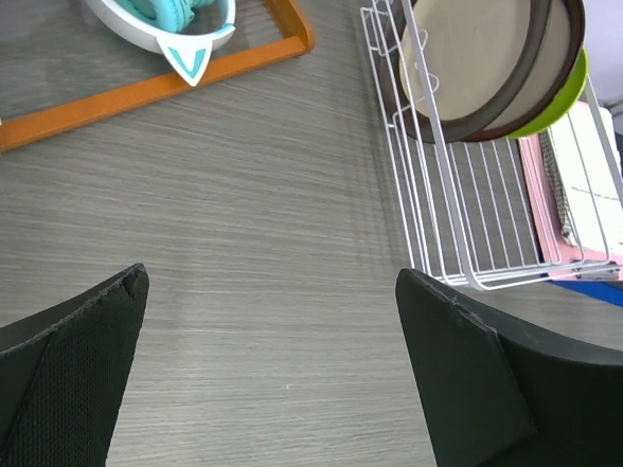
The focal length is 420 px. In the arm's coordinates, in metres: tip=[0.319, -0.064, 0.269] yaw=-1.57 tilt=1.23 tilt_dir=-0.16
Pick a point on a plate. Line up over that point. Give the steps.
Plate: at (482, 15)
Spot straight below the gripper: (166, 325)
Gap right in the picture ~ 0.273 m
Gap up in the picture ~ 0.312 m
Picture right, in the arm's axes = (cos(yaw), sin(yaw)) = (cos(-1.57), sin(-1.57)) = (0.001, -1.000)
Picture up, in the arm's axes = (-sin(yaw), cos(yaw)) = (1.000, 0.001)
Move = gap right * picture right + gap up * picture up = 0.273 * (0.001, -1.000) + 0.312 * (1.000, 0.001) = (0.312, -0.273) m
Target = tip + move = (0.319, -0.064) + (0.312, -0.273) = (0.631, -0.337) m
Distance to move = sqrt(0.312**2 + (-0.273)**2) = 0.415 m
Already lined up (within 0.02 m)? 0.415 >= 0.02, so no
